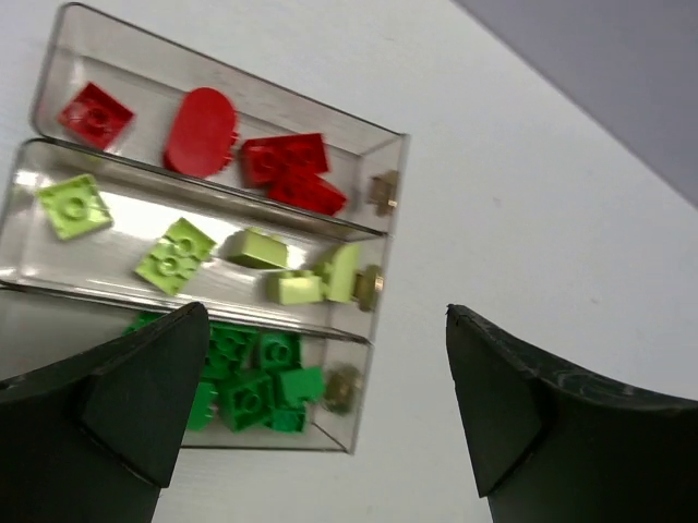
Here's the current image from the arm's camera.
### how far forward must the claw go to be level with the red lego brick located at <95, 117>
Give it in cm. Number only.
16.0

### The red lego brick located at <95, 117> sideways from the fingers: how far? Give it in cm. Number only. Count left as positive.
+15.1

### How far would the fingers have to move in a straight line to touch the tray located at <144, 70>? Give it in cm. Number only.
24.6

